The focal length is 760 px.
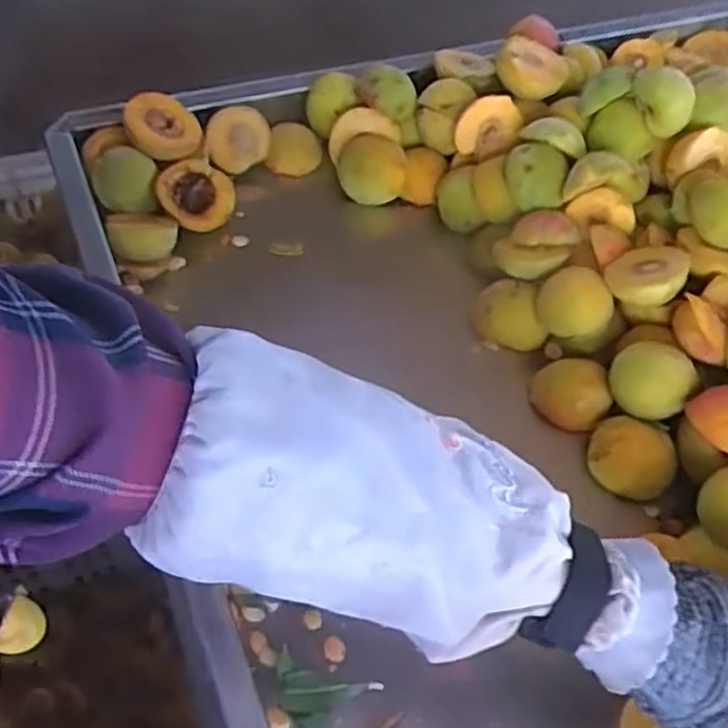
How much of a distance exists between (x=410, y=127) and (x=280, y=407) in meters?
0.49

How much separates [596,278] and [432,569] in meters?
0.35

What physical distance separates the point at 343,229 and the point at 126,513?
0.49 meters

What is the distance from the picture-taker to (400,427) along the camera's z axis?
31.4cm

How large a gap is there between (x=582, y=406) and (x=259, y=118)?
0.37 m

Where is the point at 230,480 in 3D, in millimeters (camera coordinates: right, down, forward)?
(-47, 41, 270)

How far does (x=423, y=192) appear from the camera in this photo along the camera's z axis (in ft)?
2.28

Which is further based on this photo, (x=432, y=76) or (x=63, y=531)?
(x=432, y=76)

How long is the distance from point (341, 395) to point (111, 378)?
96 mm

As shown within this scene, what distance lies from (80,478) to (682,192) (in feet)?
1.82

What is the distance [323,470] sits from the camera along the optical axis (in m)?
0.29

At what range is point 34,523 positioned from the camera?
26.1 cm

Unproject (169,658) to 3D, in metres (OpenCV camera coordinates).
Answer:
(-0.186, 0.281, 0.723)

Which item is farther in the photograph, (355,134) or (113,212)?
(355,134)

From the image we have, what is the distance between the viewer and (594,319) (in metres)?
0.59

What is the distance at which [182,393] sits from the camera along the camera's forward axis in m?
0.28

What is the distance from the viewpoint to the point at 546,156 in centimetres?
63.2

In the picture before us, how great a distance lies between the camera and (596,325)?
23.08 inches

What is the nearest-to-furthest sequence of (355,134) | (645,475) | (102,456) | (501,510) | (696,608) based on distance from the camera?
(102,456) → (501,510) → (696,608) → (645,475) → (355,134)

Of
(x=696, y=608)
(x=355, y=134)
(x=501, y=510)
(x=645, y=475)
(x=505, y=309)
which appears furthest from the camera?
(x=355, y=134)

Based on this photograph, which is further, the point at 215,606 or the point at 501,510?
the point at 215,606

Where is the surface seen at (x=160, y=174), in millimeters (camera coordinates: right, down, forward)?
(-166, -155, 620)

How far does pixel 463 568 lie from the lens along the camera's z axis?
1.059 ft
